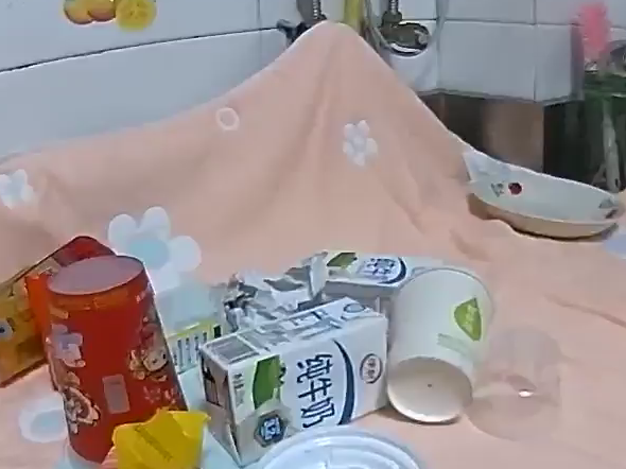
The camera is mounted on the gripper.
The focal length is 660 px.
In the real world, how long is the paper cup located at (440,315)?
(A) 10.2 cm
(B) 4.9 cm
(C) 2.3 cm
(A)
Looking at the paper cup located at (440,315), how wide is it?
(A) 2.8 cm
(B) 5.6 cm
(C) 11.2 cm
(B)
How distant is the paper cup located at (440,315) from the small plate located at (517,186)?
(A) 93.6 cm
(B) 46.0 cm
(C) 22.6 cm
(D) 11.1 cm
(B)
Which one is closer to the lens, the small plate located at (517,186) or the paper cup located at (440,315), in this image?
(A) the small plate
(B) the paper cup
(B)
